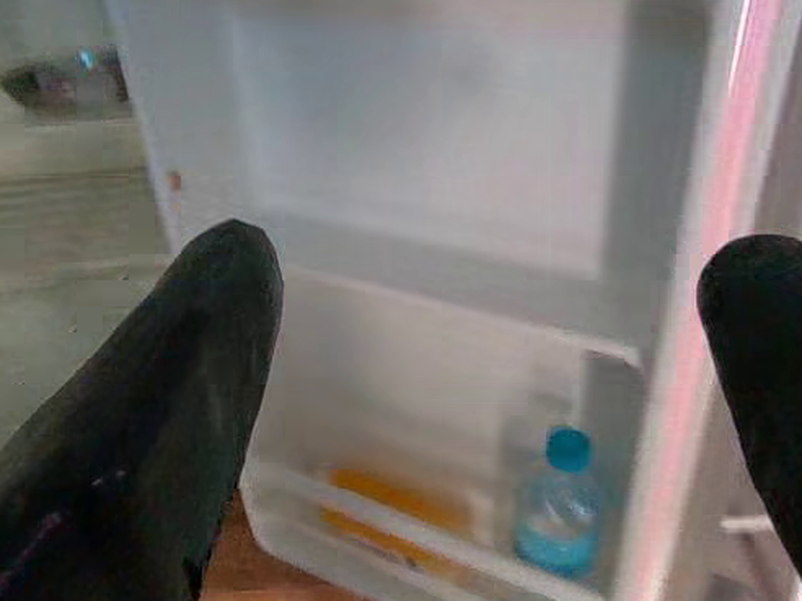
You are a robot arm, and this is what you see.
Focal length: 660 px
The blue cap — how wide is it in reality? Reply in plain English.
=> I'd say 0.029 m.
